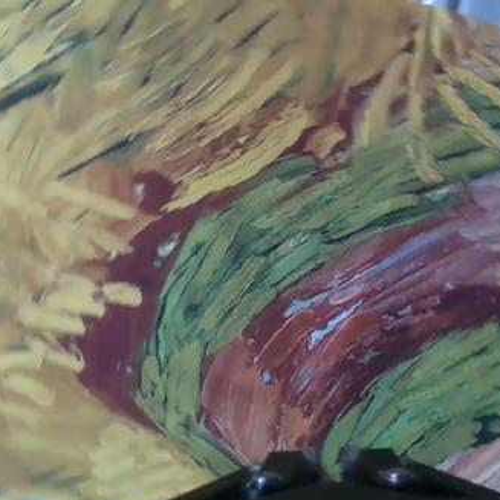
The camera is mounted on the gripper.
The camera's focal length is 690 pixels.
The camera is 422 mm above the work surface.
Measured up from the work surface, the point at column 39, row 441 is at 0 mm.
